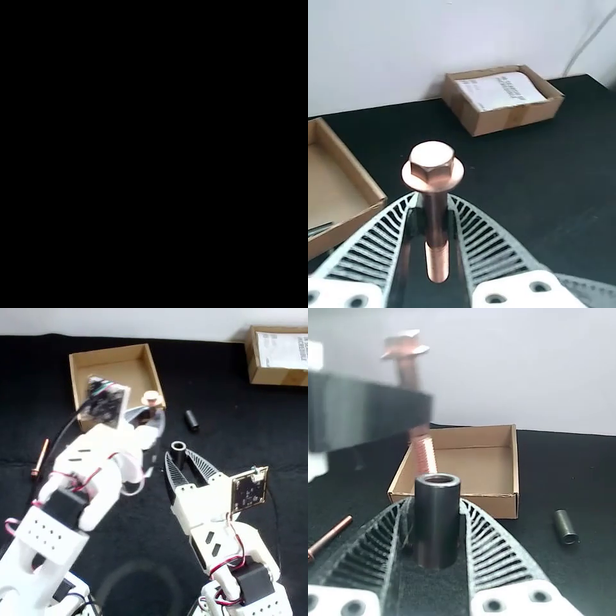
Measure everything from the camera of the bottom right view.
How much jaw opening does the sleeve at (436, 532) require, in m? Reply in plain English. The sleeve at (436, 532): about 0.019 m.
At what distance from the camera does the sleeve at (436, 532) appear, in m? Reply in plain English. Depth: 0.117 m.
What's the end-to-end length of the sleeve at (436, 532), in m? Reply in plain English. close to 0.040 m
